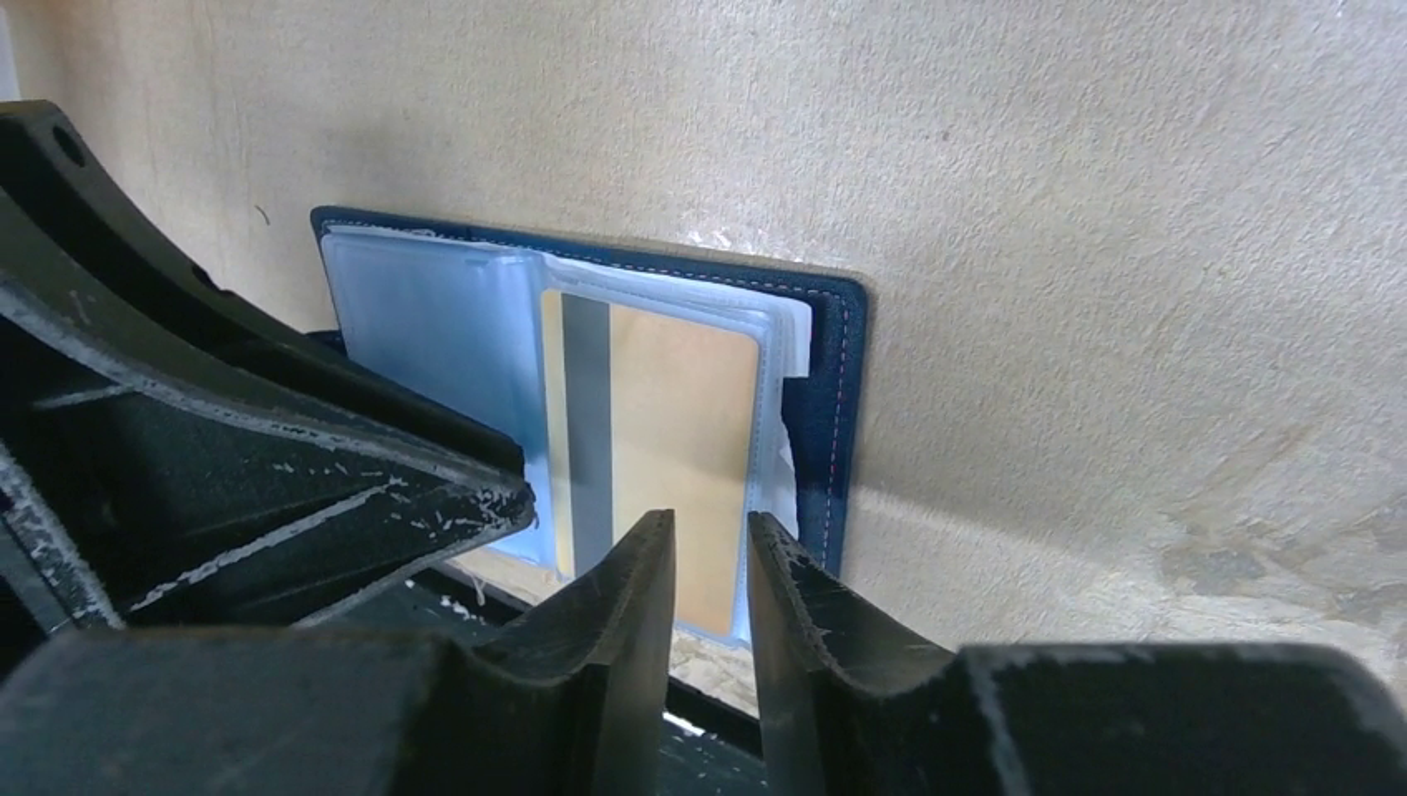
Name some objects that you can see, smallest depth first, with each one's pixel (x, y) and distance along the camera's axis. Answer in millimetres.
- blue wallet: [818, 410], 153 mm
- beige card: [647, 410], 169 mm

